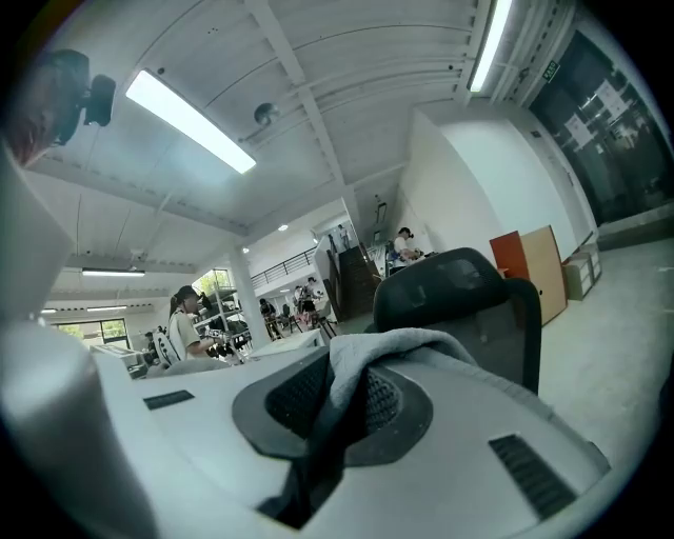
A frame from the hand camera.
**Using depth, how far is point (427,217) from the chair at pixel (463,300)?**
I get 300.8 cm.

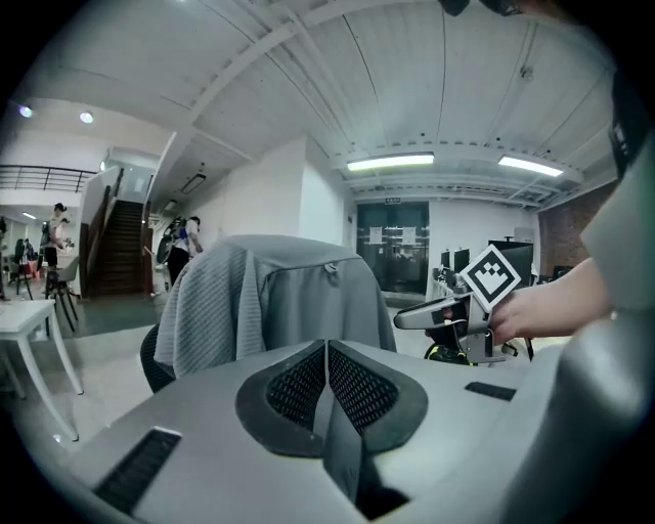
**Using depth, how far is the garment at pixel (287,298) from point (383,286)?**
I get 413.3 cm.

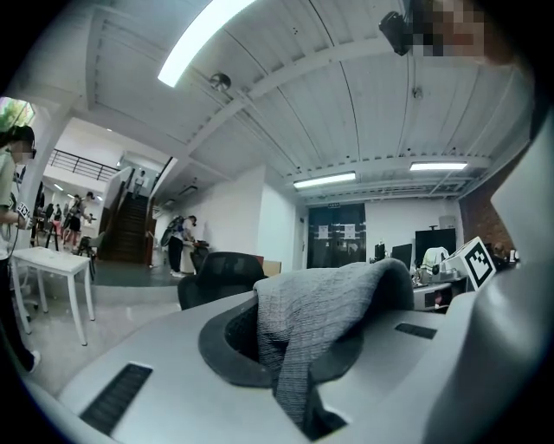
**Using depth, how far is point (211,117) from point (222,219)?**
I get 216.3 cm.

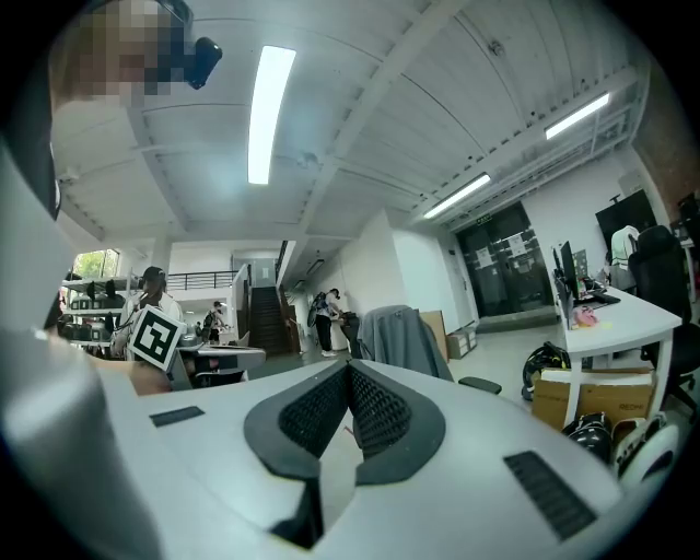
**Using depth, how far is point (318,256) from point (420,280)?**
I get 305.2 cm.

